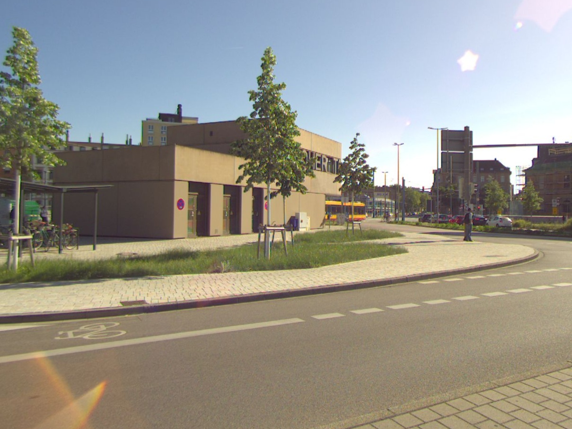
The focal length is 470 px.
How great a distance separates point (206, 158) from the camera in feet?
85.1

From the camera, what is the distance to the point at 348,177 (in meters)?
26.0

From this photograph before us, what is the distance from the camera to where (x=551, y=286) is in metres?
8.31

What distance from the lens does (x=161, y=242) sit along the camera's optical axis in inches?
826

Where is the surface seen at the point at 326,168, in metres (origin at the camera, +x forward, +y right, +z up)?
(41.18, 3.63, 3.98)

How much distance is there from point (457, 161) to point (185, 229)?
1548 cm

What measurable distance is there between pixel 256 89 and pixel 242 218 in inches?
629

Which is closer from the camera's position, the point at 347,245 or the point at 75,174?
the point at 347,245

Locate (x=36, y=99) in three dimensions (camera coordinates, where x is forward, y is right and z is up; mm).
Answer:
(11488, -5908, 2644)

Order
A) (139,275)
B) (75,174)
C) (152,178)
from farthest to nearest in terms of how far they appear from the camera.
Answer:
1. (75,174)
2. (152,178)
3. (139,275)

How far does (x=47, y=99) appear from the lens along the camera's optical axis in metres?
12.1

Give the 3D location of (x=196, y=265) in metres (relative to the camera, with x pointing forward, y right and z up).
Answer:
(11.98, -2.23, -1.23)

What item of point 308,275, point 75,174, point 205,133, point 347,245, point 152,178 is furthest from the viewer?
point 205,133

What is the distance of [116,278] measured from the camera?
1026 cm

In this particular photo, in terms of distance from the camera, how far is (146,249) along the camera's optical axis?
60.8 ft

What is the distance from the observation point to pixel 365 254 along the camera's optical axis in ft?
49.7

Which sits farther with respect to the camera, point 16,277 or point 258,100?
point 258,100

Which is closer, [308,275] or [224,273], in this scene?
[308,275]

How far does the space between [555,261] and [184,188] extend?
1755 centimetres

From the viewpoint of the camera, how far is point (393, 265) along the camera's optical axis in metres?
11.5

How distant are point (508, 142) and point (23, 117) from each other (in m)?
24.1

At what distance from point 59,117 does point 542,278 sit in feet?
38.5

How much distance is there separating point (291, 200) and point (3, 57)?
24318 millimetres
